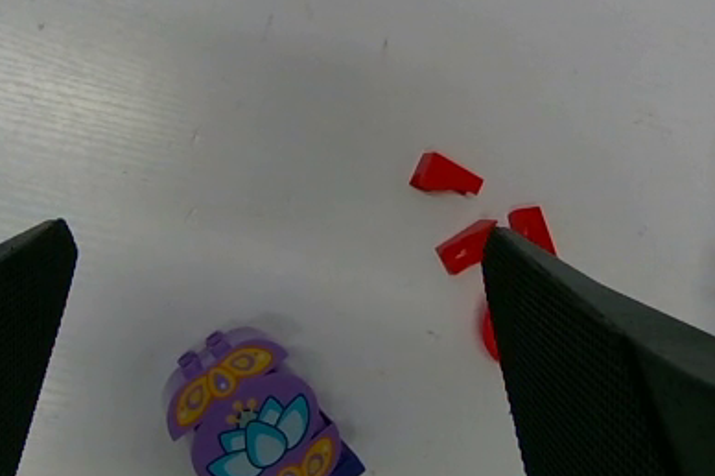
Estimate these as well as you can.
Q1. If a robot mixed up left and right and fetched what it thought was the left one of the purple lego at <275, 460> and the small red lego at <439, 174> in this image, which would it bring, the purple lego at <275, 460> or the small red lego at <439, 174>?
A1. the small red lego

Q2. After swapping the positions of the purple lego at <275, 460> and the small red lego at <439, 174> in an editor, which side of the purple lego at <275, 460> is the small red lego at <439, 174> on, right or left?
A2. left

